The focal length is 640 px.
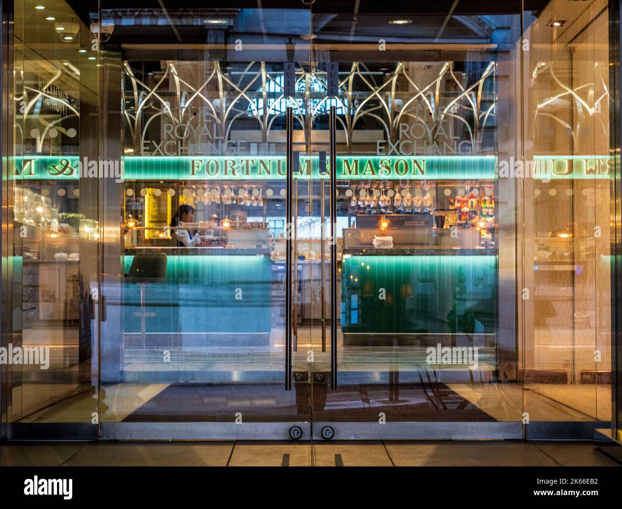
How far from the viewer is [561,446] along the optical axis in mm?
4094

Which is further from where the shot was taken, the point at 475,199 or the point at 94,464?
the point at 475,199

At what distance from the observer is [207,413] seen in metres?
4.50

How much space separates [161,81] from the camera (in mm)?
5094

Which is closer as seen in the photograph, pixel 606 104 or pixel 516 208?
pixel 606 104

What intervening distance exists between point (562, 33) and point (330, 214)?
7.66 ft

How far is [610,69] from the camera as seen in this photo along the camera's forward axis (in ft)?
13.3

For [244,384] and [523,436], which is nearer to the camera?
[523,436]

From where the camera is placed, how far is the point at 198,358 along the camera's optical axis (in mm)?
5082

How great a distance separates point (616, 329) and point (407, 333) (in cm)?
162

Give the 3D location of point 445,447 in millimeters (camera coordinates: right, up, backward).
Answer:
(852, -1225, -4035)

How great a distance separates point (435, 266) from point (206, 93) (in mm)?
2287

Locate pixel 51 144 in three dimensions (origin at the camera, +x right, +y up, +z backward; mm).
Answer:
(-1889, 801, -4637)

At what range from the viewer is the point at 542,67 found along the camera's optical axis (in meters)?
4.81

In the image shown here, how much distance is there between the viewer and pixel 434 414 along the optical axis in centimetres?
450

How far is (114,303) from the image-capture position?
16.9 feet

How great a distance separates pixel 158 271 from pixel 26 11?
2.09 m

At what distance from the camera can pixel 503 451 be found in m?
3.96

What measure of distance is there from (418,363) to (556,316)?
1118mm

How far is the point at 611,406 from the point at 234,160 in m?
3.18

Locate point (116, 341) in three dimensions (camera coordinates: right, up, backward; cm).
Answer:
(-159, -71, -518)
